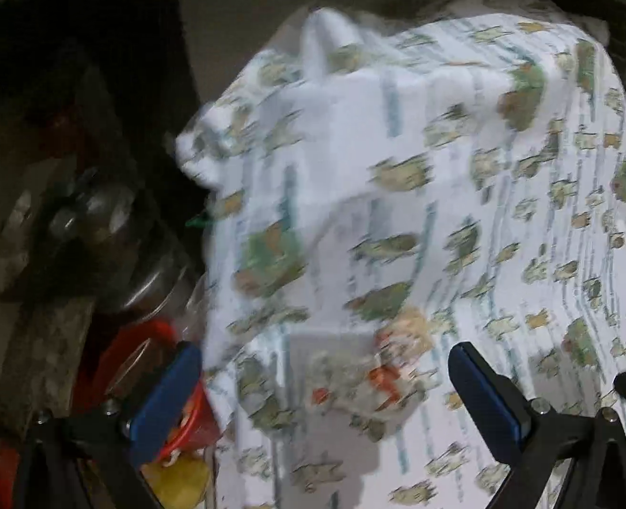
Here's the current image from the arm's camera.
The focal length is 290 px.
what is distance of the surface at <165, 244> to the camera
0.447 metres.
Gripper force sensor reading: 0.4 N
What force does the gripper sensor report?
0.4 N
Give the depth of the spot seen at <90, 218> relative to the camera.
0.282 metres.
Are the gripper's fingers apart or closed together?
The gripper's fingers are apart.
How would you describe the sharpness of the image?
Soft and somewhat blurry
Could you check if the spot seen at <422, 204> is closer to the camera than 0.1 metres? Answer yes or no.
No.
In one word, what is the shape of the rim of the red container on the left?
Round
